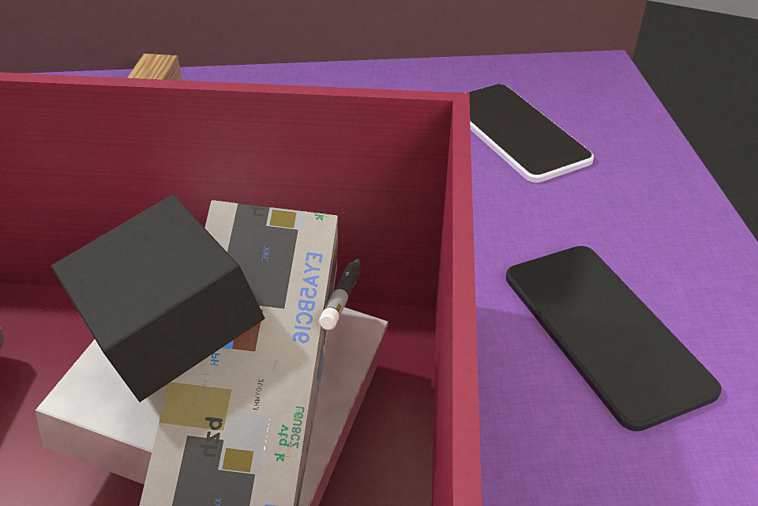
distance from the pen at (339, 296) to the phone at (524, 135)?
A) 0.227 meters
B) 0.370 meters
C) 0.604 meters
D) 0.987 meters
B)

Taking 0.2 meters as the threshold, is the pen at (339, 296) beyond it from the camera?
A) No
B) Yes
B)

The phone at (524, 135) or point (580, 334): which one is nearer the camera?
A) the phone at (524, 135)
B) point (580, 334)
B)

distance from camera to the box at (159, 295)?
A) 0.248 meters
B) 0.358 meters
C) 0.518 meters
B)

